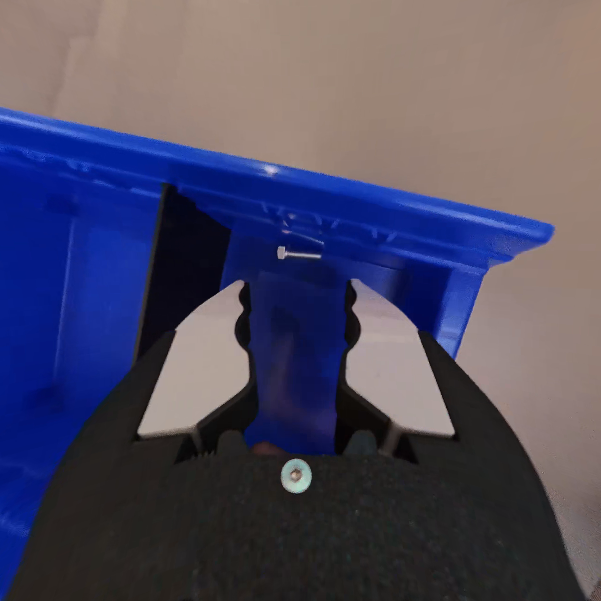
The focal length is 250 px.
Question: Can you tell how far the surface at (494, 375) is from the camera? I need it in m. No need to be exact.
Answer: 0.18 m

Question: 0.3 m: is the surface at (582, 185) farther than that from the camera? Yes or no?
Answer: no

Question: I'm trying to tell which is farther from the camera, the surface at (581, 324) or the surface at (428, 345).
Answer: the surface at (581, 324)

